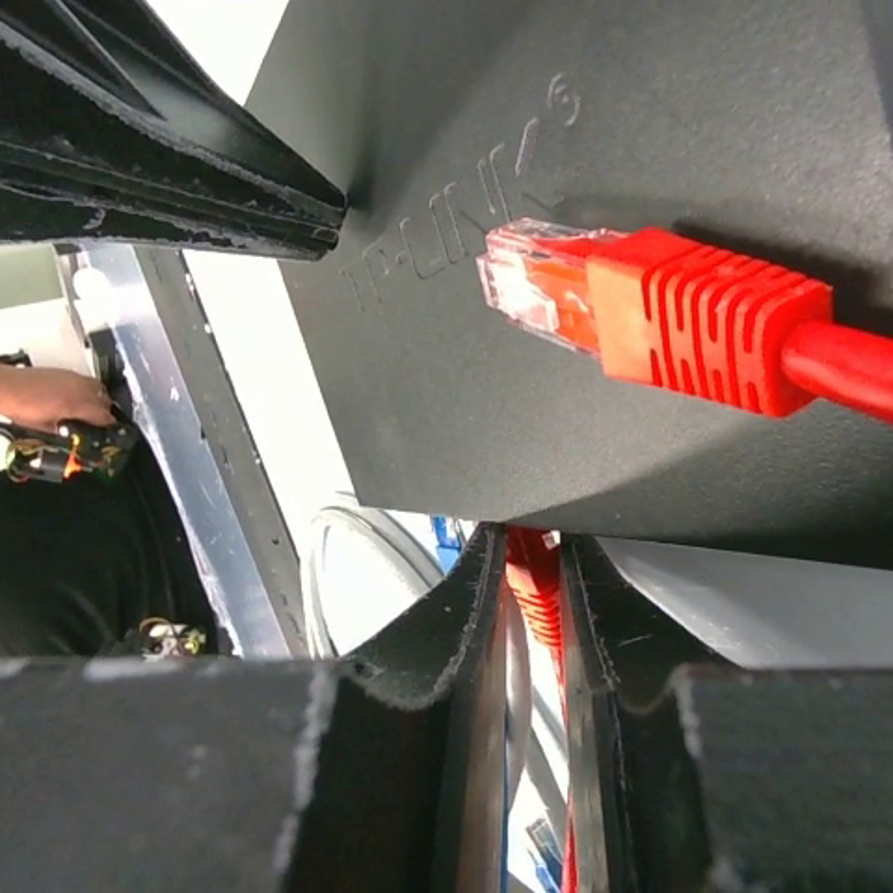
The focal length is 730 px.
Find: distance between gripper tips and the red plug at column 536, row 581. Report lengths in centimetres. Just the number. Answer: 1.2
